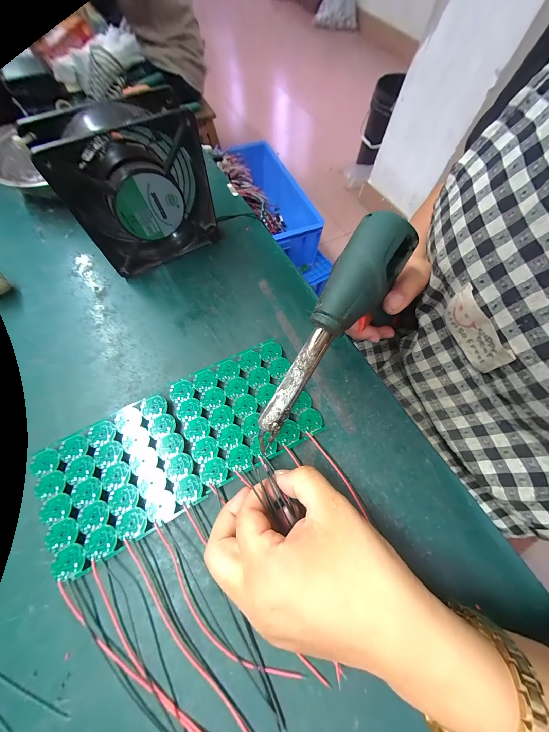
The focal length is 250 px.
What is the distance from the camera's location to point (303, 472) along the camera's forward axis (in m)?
0.16

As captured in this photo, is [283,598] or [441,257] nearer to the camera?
[283,598]

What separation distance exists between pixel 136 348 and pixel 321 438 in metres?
0.19

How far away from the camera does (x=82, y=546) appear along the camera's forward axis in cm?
17.1

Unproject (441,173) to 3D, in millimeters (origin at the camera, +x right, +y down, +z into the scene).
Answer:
(753, -868, 1115)

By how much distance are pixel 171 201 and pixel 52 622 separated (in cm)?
33.2

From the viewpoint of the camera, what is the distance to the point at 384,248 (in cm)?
15.7

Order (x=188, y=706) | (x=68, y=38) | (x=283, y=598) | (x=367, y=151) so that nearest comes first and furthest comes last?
(x=283, y=598) < (x=188, y=706) < (x=68, y=38) < (x=367, y=151)

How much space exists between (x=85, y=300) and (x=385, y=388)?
1.038ft

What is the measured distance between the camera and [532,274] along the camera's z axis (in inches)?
5.74

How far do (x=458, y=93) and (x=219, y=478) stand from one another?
148.1cm

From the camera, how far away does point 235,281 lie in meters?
0.27

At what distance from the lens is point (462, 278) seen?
0.18m

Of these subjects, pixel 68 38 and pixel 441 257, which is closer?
pixel 441 257

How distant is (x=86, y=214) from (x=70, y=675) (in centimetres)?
32.5

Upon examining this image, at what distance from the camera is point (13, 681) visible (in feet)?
0.49

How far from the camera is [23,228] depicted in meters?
0.30

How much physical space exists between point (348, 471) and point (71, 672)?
0.22 meters

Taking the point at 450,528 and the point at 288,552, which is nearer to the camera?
the point at 288,552

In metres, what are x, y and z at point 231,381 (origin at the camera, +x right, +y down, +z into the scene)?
(-0.038, 0.014, 0.221)

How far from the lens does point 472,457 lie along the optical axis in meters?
0.20

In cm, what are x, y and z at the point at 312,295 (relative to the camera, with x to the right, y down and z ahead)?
(4.1, -7.7, 27.0)

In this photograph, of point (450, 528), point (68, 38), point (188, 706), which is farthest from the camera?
point (68, 38)
